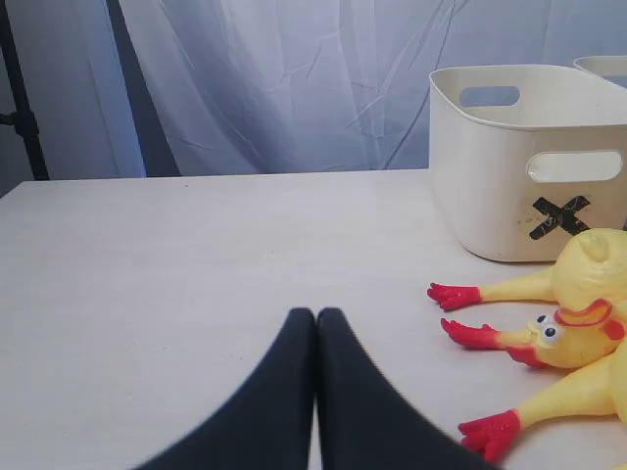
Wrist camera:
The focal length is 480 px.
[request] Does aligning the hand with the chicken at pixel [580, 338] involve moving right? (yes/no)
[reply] Yes
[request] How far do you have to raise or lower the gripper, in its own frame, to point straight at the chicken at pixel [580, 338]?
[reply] Down by 0.124 m
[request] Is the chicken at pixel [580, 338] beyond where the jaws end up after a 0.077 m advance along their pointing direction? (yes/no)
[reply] Yes
